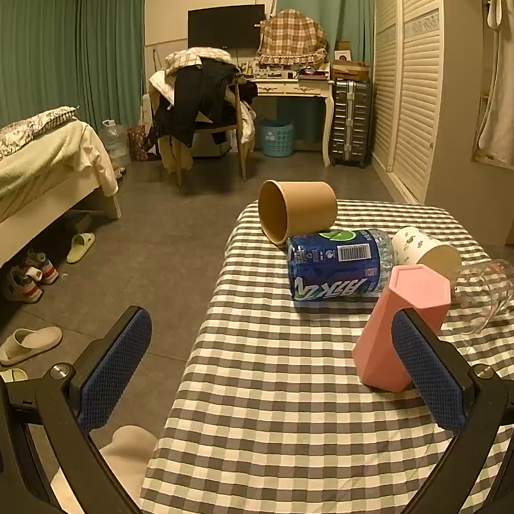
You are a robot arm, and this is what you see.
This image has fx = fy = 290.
In a photo editor, should I drag the white paper cup at (412, 247) right or left to bring it horizontally closer to the plastic bottle at (328, 264)?
Answer:
left
With the camera turned upside down around its lens axis, which side of the brown paper cup at (291, 208) would the white paper cup at (412, 247) be on, right or left?
Answer:
left
